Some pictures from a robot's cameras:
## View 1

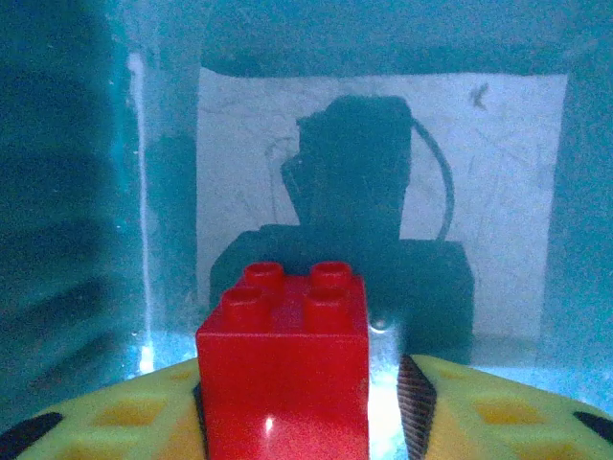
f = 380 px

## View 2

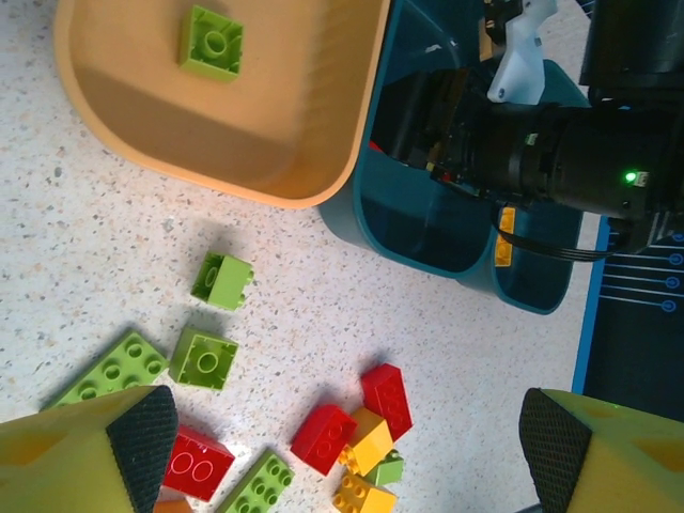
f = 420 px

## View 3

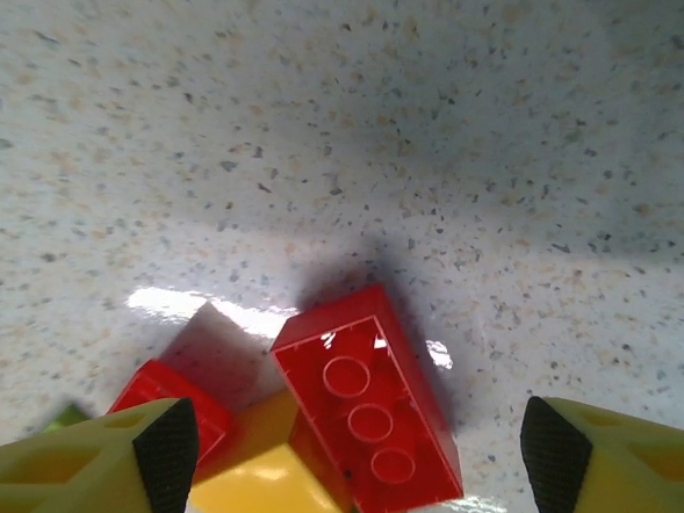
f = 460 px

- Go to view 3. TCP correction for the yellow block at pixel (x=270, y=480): 2.4 cm to the left and 4.0 cm down
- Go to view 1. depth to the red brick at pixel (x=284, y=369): 6.8 cm
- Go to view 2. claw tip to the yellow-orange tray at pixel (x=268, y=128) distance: 24.2 cm
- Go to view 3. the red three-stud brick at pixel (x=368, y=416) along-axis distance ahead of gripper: 2.4 cm
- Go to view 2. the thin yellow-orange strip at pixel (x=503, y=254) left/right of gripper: right
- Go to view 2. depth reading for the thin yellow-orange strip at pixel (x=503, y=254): 45.2 cm
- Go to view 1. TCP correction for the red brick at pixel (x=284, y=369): 0.5 cm to the left and 2.0 cm up
